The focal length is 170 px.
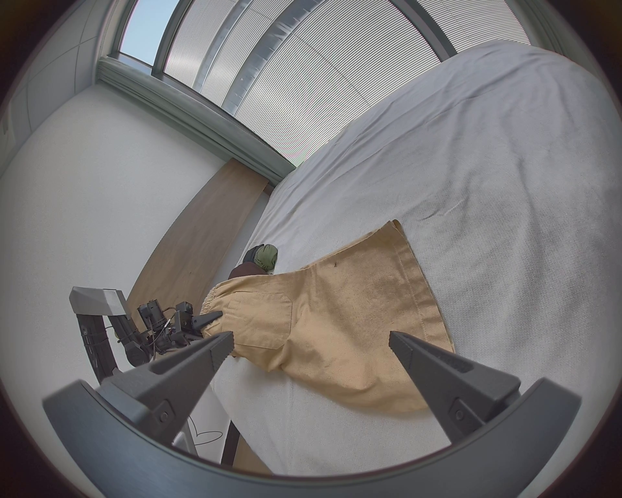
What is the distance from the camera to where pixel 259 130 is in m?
1.140

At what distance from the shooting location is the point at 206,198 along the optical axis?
1.035 metres

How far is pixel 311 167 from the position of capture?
0.898 meters

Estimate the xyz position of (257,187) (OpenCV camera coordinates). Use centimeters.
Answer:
(-44.6, -51.6, 132.2)

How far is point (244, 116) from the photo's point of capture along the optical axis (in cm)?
105.6

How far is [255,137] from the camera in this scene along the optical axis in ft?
3.767

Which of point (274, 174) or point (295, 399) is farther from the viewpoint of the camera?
point (274, 174)

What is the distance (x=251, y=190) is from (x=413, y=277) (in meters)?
1.343

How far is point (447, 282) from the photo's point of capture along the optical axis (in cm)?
15.8

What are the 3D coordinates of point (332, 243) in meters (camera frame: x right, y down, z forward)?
(0.049, -0.011, 0.376)

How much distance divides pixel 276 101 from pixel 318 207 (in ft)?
3.405

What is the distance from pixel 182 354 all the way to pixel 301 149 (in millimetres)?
1426

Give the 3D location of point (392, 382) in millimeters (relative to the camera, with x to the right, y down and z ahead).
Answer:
(85, 137, 134)

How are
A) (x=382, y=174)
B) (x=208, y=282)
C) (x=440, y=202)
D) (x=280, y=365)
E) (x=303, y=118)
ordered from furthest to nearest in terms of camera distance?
(x=303, y=118) > (x=208, y=282) > (x=382, y=174) > (x=280, y=365) > (x=440, y=202)

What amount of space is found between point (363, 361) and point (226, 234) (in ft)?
3.610

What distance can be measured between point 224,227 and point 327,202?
843 mm

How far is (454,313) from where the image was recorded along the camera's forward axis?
0.450 ft

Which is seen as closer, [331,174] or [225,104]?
[331,174]

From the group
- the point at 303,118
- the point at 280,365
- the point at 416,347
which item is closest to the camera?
the point at 416,347

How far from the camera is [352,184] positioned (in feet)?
1.428

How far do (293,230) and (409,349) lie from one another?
1.797 ft

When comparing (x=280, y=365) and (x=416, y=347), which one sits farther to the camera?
(x=280, y=365)

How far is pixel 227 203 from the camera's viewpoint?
1122mm
